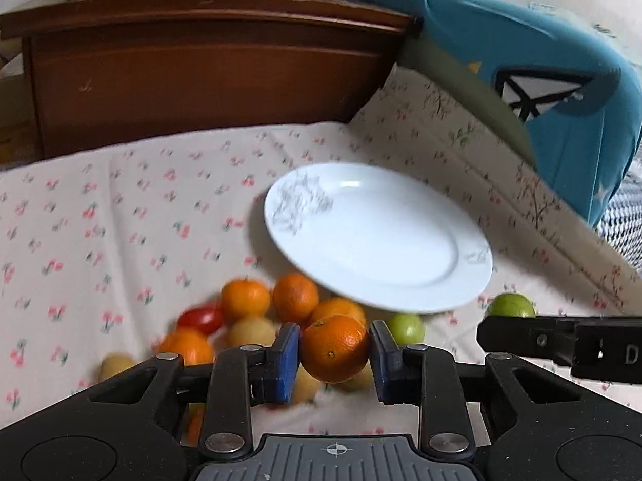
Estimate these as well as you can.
How far is the green fruit at (x=406, y=328) from me, looking through this camera? -> 24.0 cm
Does the small orange fruit at (x=295, y=295) measure wider than 6 cm across? -> nope
How much distance separates the camera from the white plate? -> 33.6 cm
